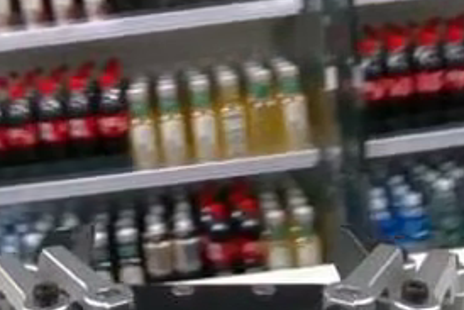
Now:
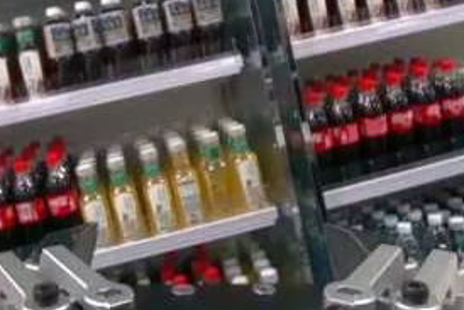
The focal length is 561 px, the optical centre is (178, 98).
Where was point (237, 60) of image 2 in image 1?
[297, 1]
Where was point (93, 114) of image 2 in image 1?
[148, 40]
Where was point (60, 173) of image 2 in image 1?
[112, 95]
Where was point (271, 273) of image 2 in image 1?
[304, 213]
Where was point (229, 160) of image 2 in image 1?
[277, 99]
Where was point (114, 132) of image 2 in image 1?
[169, 59]
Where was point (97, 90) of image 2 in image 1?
[154, 18]
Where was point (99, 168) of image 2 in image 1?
[150, 94]
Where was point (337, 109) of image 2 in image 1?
[393, 60]
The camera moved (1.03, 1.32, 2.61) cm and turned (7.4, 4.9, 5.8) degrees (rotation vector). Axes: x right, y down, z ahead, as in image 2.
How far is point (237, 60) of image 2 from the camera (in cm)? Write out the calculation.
Same point in image 1: (297, 1)
Lens distortion: small
With the camera's turn undone = (297, 1) rotated by (-7.4, -4.9, -5.8) degrees = (240, 66)
Disparity in y = 66 − 60 = 6 px, too small to triangulate
Depth ≈ 130.0 cm
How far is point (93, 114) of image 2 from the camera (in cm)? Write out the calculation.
Same point in image 1: (148, 40)
Lens distortion: small
With the camera's turn undone = (148, 40) rotated by (-7.4, -4.9, -5.8) degrees = (98, 118)
Disparity in x = 98 − 93 = 5 px, too small to triangulate
Depth ≈ 153.1 cm
